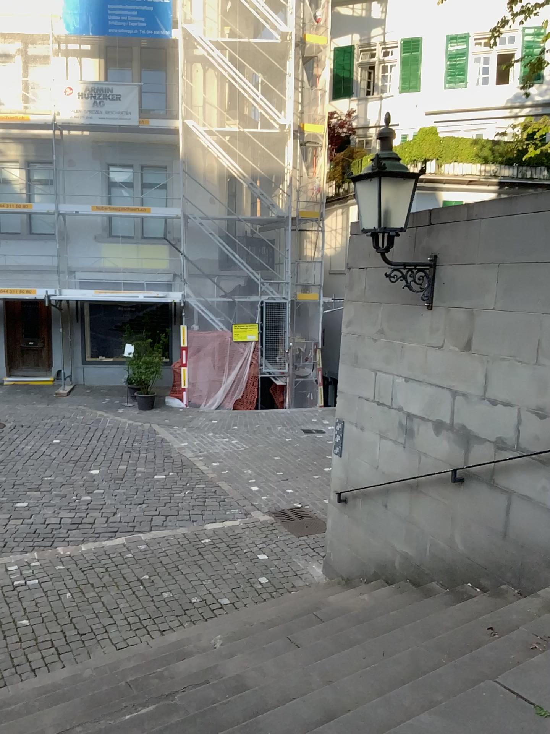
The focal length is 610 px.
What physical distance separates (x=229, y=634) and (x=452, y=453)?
2.02m

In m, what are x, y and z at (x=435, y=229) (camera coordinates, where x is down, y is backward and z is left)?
(-0.97, -4.58, -1.21)

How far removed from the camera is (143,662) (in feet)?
13.1

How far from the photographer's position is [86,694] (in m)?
3.57

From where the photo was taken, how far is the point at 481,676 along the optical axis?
94.1 inches

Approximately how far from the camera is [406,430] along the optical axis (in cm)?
496

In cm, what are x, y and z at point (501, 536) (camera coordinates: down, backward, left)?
(114, -396, -147)

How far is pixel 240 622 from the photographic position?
14.9 feet

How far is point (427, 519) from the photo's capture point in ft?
15.2

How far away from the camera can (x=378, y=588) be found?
4.66m

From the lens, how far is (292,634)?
12.6 feet

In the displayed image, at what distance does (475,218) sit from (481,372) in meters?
1.05

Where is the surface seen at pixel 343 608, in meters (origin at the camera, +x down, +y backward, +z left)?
(1.70, -4.20, -0.48)

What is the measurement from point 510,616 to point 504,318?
177 cm

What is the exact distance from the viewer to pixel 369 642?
10.7ft
